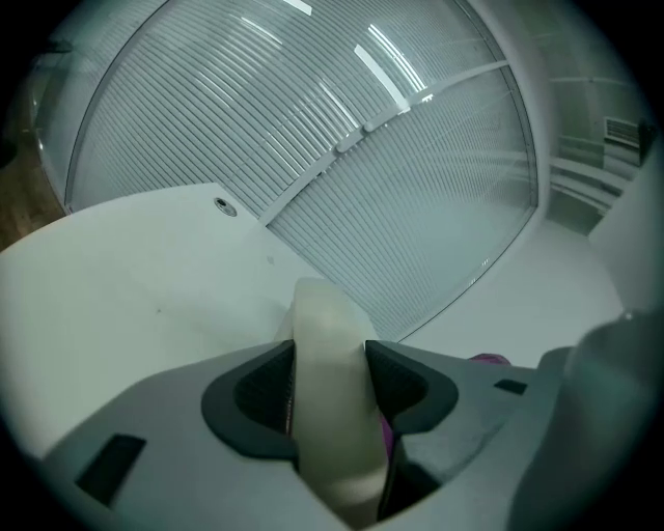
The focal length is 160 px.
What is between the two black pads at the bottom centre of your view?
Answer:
It's a smooth, elongated, cream-coloured object, though I can't tell exactly what it is.
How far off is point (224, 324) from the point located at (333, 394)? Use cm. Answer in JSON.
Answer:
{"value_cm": 16.5}
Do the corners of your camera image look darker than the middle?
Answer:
Yes, the corners fade to black around the round, wide-angle view.
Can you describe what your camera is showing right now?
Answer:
I see a gripper with black-padded jaws around a smooth, cream-coloured object, with a white tabletop and a ribbed, translucent panel beyond it.
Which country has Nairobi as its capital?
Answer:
Nairobi is the capital of Kenya.
